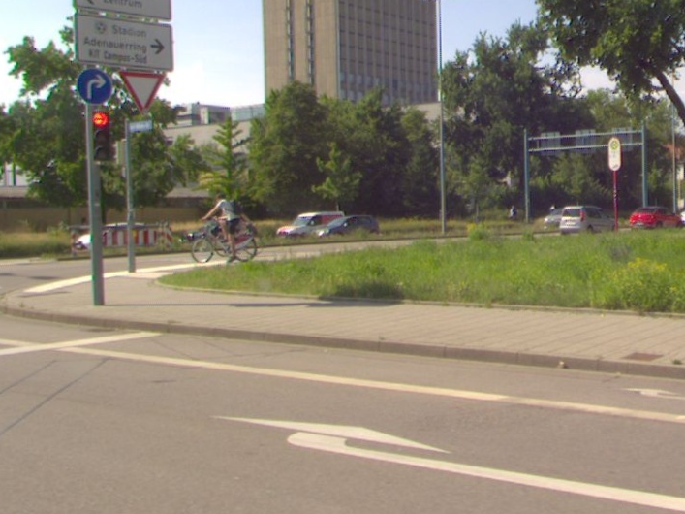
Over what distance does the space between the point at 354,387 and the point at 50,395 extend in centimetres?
263

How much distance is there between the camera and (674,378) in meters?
8.82

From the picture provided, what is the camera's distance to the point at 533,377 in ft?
30.4

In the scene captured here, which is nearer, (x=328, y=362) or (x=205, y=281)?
(x=328, y=362)

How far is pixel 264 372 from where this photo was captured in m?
10.2

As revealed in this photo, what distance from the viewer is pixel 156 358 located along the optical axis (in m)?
11.6

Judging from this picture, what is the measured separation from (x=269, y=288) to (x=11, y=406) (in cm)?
897

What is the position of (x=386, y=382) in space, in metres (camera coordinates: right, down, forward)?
(0.44, 1.16, 9.38)

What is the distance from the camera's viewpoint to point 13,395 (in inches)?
368

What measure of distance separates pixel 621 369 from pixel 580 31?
2139 centimetres

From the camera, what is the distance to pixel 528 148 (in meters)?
76.8

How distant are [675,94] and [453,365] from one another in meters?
21.4

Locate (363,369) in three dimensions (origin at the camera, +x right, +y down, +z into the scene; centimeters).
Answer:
(26, 113, 1025)

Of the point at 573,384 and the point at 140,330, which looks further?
the point at 140,330

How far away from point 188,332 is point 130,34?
5.79 m

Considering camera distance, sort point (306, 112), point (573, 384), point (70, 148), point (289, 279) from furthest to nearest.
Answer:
1. point (306, 112)
2. point (70, 148)
3. point (289, 279)
4. point (573, 384)

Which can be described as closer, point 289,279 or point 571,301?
point 571,301

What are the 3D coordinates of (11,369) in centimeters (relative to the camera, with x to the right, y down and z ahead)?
(-335, 111, 1104)

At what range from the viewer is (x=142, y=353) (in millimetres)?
12047

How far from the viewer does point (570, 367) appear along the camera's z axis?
967cm

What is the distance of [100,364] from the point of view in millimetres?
11253

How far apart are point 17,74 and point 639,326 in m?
55.7

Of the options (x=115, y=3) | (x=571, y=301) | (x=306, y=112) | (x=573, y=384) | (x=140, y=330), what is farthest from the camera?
(x=306, y=112)
